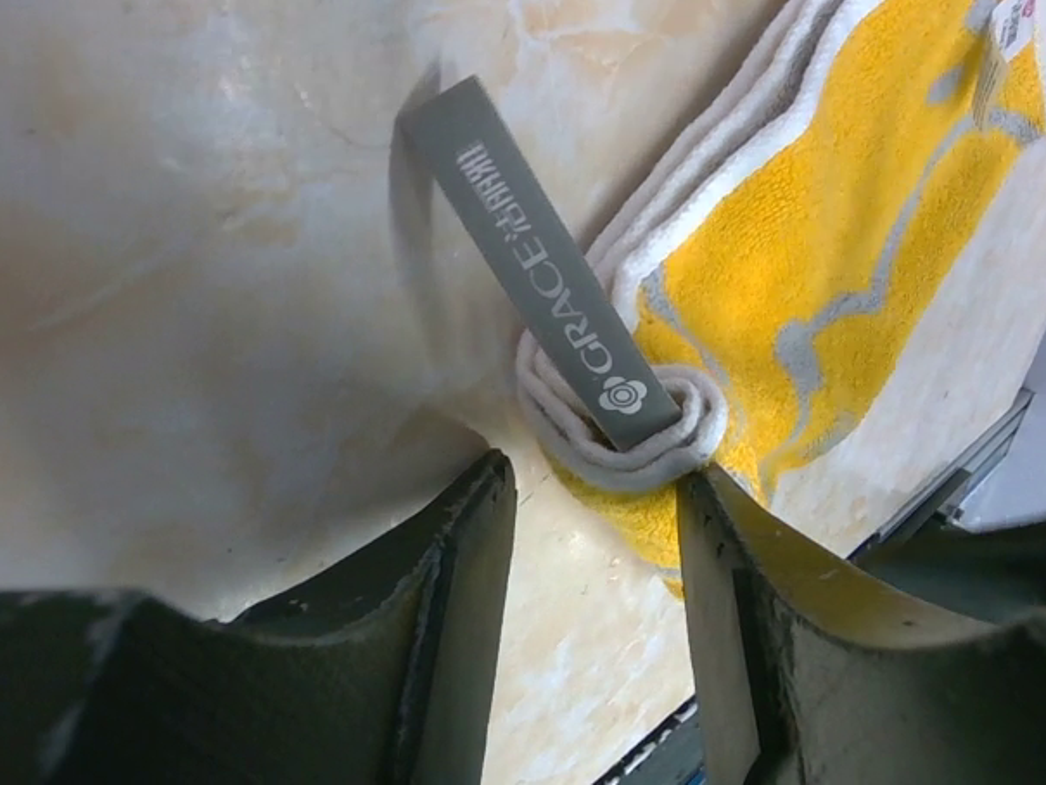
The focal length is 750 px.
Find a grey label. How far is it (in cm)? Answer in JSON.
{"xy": [457, 132], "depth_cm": 10.5}
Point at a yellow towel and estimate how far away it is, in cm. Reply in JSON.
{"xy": [773, 256], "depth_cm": 17.5}
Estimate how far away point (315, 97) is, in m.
0.094
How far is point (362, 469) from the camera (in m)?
0.126
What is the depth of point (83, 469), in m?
0.091
